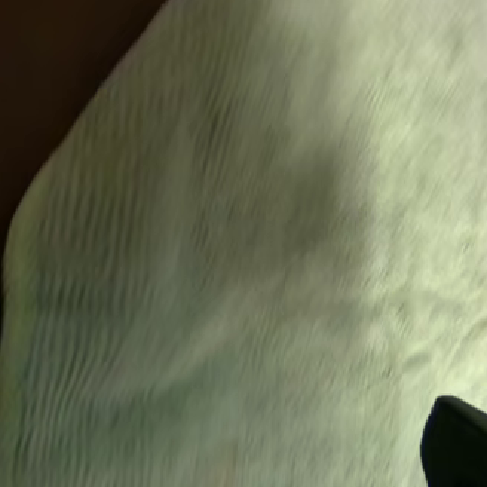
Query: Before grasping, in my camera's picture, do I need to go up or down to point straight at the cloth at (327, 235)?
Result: up
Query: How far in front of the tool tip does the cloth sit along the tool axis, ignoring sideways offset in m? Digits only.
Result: 0.056
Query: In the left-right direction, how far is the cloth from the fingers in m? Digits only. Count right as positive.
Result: 0.039
